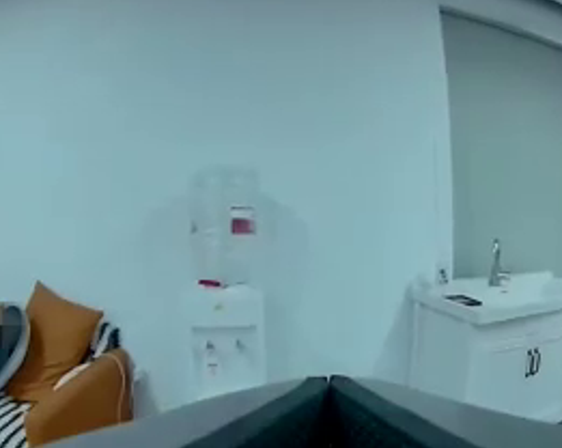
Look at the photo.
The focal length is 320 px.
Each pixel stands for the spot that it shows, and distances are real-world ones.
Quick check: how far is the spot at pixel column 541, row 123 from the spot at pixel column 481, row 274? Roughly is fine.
4 ft

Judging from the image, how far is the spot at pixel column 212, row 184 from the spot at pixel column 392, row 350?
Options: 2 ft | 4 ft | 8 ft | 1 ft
4 ft

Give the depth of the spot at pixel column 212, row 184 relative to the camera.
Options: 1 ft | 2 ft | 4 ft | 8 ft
4 ft

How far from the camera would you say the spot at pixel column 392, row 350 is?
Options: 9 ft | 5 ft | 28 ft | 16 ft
5 ft

